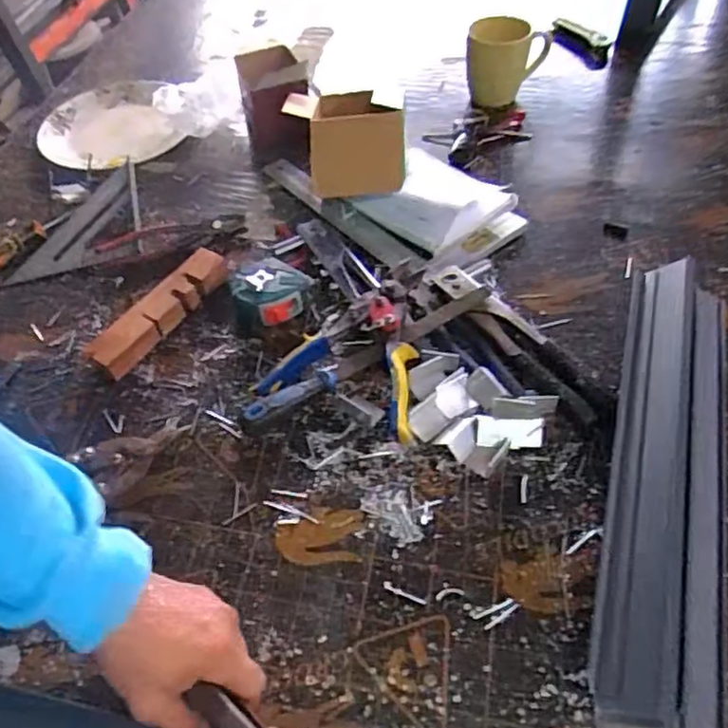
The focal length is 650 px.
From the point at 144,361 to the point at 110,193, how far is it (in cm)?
32.0

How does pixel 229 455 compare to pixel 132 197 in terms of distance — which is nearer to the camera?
pixel 229 455

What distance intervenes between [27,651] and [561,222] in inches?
29.32

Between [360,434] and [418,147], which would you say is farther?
[418,147]

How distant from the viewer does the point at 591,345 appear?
71.0 centimetres

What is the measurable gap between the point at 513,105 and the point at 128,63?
721mm

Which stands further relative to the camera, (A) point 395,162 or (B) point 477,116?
(B) point 477,116

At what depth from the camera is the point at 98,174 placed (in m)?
0.919

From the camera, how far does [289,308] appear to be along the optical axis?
731mm

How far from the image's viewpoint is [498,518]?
58.7 centimetres

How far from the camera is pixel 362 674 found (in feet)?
1.659

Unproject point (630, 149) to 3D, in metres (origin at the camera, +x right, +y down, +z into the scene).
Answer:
(0.374, -0.302, 0.929)

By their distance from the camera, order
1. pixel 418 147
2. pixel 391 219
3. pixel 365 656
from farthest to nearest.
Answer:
pixel 418 147
pixel 391 219
pixel 365 656

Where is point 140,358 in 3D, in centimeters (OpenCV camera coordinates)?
(-25.3, -0.7, 71.4)

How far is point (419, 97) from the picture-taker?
1082 millimetres

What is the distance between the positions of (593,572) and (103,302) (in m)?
0.610

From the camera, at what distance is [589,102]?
40.24 inches

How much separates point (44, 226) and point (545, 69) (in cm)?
81.5

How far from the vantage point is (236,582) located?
1.816 feet

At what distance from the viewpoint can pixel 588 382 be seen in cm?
65.3

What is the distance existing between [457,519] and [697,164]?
0.622m

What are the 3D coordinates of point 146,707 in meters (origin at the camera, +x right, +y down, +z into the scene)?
(-0.146, 0.230, 0.428)

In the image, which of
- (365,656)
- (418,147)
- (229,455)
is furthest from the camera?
(418,147)
